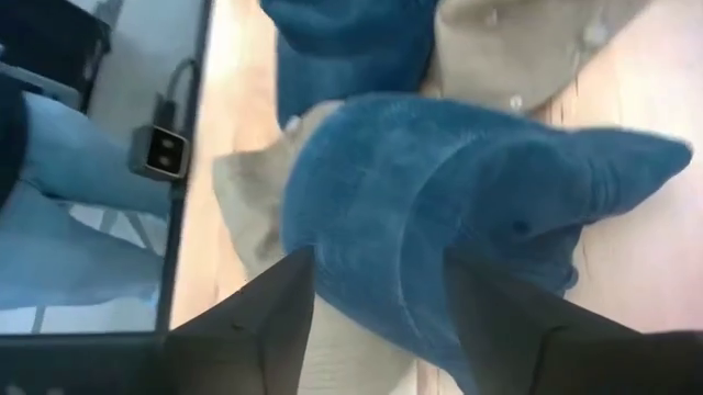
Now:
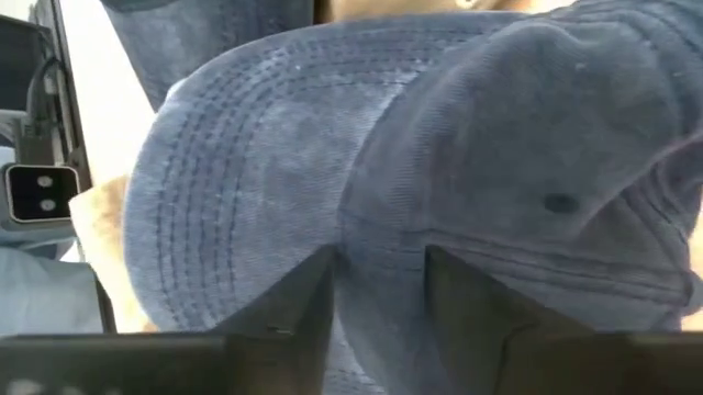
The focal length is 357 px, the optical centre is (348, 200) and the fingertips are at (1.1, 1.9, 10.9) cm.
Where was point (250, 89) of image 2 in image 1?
[383, 117]
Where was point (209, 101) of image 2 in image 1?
[358, 117]
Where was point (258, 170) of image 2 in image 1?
[379, 160]
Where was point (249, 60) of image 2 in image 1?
[383, 103]
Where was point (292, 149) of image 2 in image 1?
[402, 154]
